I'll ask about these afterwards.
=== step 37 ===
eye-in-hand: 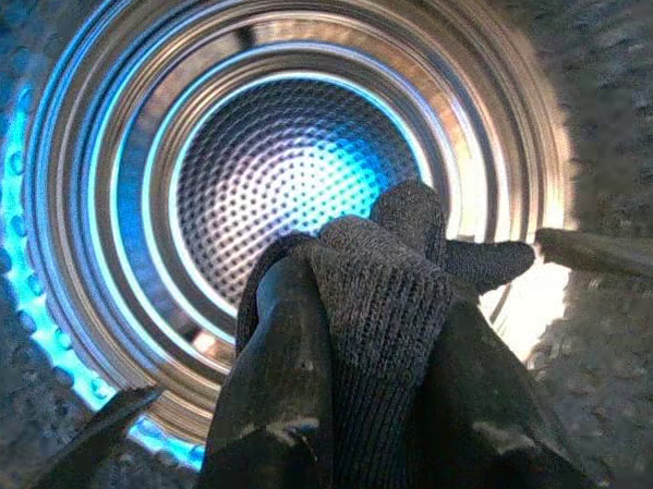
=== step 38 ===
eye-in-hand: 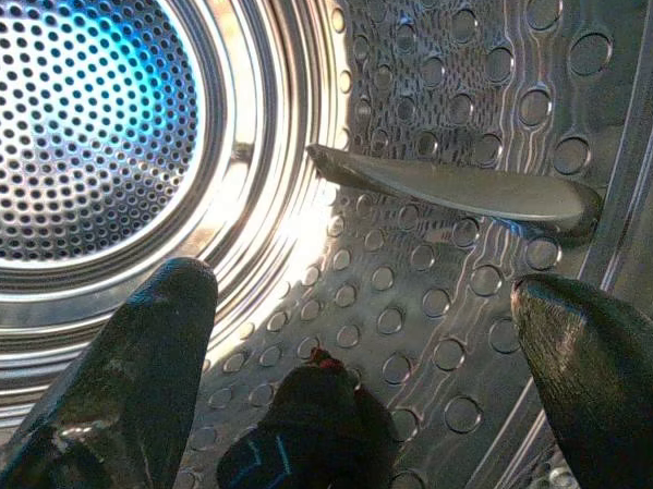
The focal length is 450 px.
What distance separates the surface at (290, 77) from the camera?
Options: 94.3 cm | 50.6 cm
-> 50.6 cm
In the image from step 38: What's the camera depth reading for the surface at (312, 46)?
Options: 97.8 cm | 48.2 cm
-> 48.2 cm
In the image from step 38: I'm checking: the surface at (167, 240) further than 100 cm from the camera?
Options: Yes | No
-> No
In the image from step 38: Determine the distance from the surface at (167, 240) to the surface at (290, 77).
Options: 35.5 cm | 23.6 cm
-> 23.6 cm
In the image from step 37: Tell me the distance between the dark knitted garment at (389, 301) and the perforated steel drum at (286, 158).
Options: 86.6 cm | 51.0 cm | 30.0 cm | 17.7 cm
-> 51.0 cm
